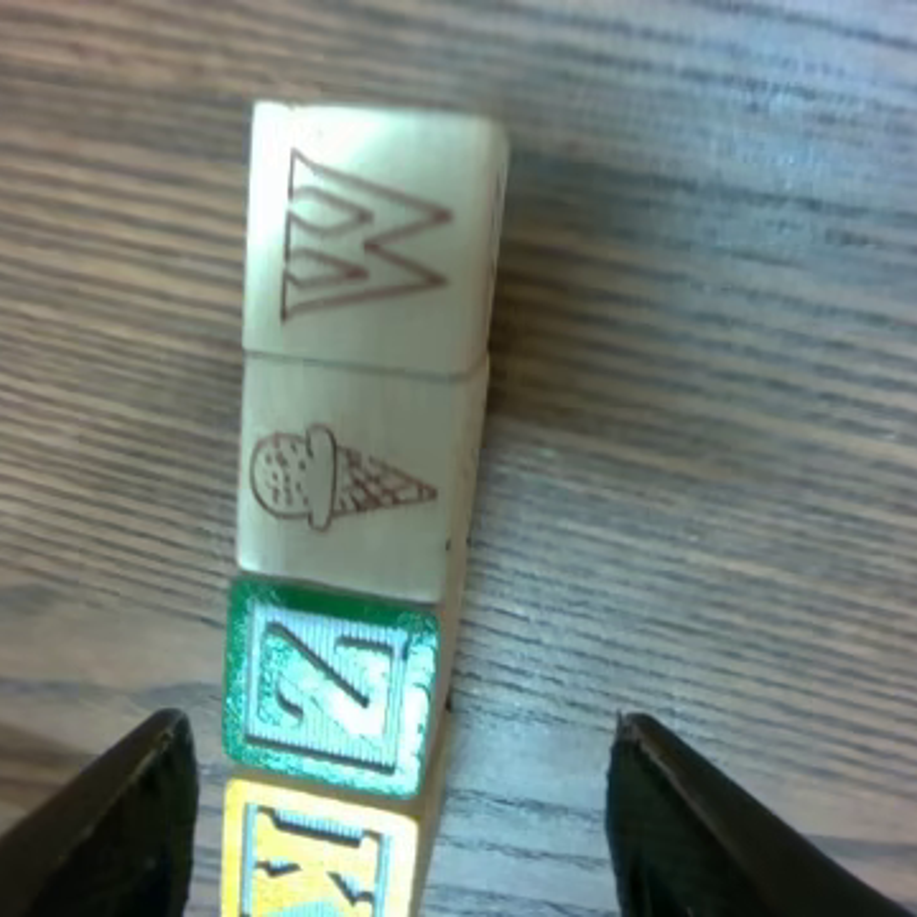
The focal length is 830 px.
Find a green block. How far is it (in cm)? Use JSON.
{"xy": [334, 653], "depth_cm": 11.3}
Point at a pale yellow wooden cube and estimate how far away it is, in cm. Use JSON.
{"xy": [380, 182], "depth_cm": 9.7}
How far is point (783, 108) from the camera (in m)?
0.113
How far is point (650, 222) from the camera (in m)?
0.120
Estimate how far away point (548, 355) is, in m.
0.127
